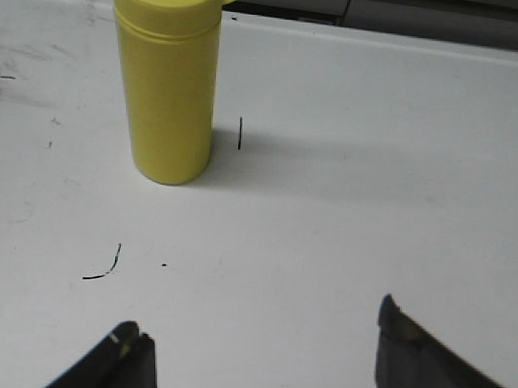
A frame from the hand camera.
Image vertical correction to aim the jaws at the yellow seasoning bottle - up
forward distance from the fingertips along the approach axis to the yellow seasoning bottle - 19.0 cm
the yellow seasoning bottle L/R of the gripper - left
